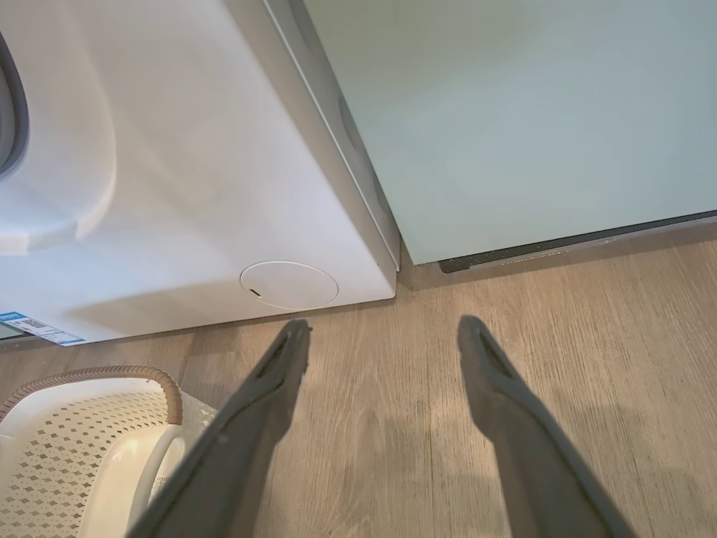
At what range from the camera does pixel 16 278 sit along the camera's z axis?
0.45 metres

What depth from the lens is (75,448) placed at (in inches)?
18.66

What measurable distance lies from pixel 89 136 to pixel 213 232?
0.12 m

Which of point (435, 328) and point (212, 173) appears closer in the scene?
point (212, 173)

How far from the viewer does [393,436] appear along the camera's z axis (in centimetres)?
38.5

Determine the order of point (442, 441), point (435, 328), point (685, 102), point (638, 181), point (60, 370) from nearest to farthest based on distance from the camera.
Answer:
point (685, 102) < point (638, 181) < point (442, 441) < point (435, 328) < point (60, 370)

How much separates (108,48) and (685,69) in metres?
0.34

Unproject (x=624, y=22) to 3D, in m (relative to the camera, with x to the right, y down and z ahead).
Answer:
(0.146, -0.136, 0.184)

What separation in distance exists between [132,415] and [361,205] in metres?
0.40

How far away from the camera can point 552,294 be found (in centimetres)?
40.6

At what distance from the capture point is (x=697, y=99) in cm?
21.8

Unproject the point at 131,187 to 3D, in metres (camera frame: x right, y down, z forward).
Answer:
(-0.185, -0.066, 0.302)

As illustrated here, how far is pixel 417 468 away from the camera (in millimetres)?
360

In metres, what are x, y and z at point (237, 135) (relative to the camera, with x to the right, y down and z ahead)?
(-0.083, -0.092, 0.254)

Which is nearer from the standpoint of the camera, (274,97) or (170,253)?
(274,97)

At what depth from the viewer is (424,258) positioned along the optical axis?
14.87 inches

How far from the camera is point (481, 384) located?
3.06 inches

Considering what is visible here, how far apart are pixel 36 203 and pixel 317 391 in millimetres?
347

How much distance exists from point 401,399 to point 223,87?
1.113 feet

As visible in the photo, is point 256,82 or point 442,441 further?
point 442,441

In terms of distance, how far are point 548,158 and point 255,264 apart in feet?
0.97

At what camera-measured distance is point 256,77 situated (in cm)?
21.7

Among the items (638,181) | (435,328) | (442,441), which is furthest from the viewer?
(435,328)
